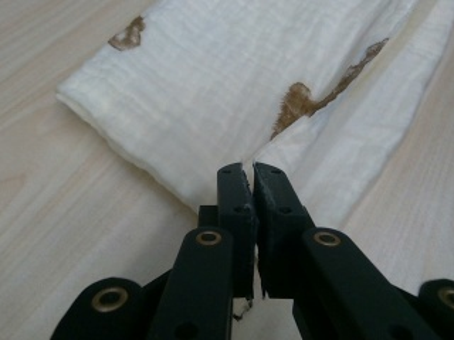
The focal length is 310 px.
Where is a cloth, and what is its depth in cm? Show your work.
Position in the image: (180, 88)
Opposite edges: (78, 114), (413, 114)
Apparent size = 413 - 78 = 335 px
Physical size ≈ 16.1 cm
Distance from the camera = focal length · physical size / apparent size = 310 · 16.1 / 335 = 14.9 cm
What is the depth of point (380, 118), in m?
0.147
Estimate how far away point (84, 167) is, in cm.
13.9
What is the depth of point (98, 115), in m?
0.140
